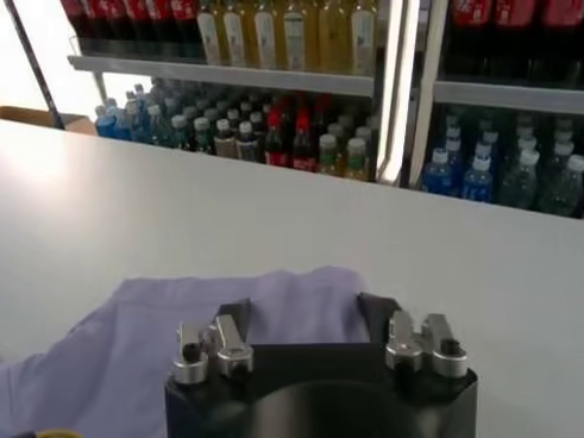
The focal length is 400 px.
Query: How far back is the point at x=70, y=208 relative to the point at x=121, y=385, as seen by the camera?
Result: 13.5 centimetres
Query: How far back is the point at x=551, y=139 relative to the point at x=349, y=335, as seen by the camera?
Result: 60.9 centimetres
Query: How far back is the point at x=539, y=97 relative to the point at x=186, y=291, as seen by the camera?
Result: 43.5 centimetres
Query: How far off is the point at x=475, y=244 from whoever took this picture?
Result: 26.1 centimetres
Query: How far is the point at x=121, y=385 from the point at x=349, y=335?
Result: 11.9 centimetres
